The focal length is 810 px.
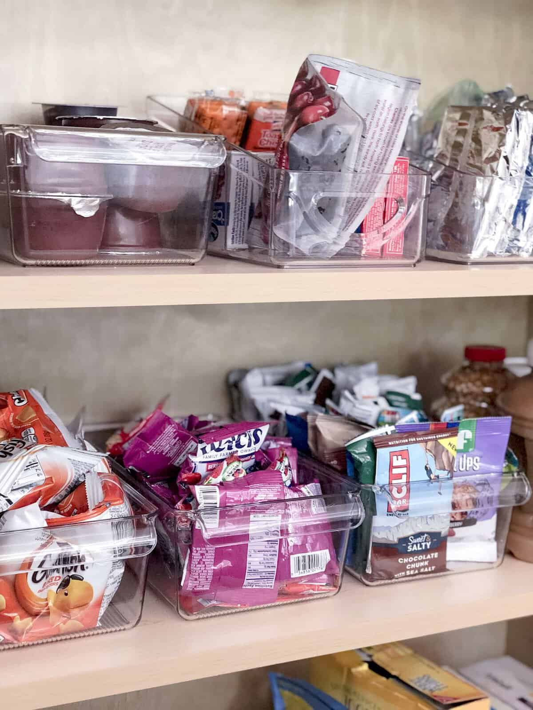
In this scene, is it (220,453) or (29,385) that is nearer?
(220,453)

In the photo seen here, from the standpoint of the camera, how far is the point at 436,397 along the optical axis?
55.0 inches

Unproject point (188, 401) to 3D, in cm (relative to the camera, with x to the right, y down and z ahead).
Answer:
(-12, 7, 124)

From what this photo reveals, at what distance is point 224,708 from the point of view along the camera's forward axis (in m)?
1.30

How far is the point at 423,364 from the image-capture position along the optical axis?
1.39 metres

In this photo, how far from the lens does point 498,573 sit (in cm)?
107

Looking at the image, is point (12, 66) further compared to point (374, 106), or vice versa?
point (12, 66)

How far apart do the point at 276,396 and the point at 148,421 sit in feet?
0.71

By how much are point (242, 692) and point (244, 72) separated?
3.18 ft

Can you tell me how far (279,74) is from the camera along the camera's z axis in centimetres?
119

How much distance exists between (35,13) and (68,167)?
0.39 meters

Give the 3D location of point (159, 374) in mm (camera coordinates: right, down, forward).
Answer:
(-161, 30, 1218)

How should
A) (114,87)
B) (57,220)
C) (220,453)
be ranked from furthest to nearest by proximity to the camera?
(114,87), (220,453), (57,220)

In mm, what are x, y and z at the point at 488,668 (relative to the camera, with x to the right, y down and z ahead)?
(396, 559, 1437)

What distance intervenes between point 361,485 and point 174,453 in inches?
9.1

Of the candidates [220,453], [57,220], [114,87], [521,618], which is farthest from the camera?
[521,618]

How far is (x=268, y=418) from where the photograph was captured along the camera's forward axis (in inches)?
45.7

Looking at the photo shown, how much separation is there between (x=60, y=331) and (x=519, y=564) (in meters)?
0.72

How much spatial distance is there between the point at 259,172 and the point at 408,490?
1.36 feet

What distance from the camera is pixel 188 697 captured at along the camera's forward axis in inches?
50.2

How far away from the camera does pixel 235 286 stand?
0.84 metres

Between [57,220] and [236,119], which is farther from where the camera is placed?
[236,119]

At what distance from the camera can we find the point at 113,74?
1.10m
